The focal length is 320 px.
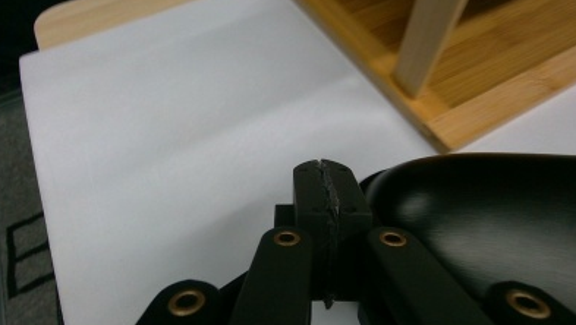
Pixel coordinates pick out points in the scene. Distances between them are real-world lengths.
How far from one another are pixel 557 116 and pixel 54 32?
0.344 metres

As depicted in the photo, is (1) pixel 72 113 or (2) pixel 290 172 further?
(1) pixel 72 113

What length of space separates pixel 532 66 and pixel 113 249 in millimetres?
263

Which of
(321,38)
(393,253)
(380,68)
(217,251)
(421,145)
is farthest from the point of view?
(321,38)

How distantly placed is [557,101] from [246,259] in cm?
20.1

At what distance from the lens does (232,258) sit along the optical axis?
152 millimetres

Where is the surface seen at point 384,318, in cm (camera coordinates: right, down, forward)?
(2.0, 3.3, 6.6)

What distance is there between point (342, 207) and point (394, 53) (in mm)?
163

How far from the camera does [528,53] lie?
202mm

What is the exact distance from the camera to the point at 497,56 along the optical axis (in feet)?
0.663

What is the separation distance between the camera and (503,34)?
0.697 ft

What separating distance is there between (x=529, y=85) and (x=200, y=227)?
202 mm

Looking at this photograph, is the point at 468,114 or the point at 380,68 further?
the point at 380,68

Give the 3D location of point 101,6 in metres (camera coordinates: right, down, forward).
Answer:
(-0.148, -0.124, 0.253)

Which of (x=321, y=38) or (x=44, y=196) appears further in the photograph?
(x=321, y=38)

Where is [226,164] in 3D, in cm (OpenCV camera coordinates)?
(-3.4, 0.1, 17.7)

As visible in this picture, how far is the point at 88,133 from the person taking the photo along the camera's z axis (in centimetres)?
19.3

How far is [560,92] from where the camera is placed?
189mm

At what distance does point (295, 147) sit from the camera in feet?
0.591

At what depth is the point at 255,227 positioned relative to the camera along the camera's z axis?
0.159 m

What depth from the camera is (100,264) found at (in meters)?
0.154

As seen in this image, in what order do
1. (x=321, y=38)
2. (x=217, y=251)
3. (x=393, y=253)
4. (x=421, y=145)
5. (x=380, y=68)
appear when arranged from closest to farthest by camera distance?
(x=393, y=253)
(x=217, y=251)
(x=421, y=145)
(x=380, y=68)
(x=321, y=38)

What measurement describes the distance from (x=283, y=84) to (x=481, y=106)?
0.380ft
